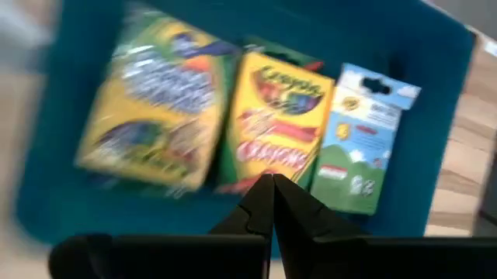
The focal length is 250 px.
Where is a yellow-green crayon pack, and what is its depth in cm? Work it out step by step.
Pixel: (149, 142)
Edges: (137, 178), (188, 24)
Size in the image = √((188 - 137)² + (178 - 24)²) = 162 px
Real size ≈ 10.1 cm
Distance = focal length · real size / size in the image = 250 · 10.1 / 162 = 15.6 cm
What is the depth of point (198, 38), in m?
0.16
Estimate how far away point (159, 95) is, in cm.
15.2
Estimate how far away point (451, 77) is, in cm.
19.4
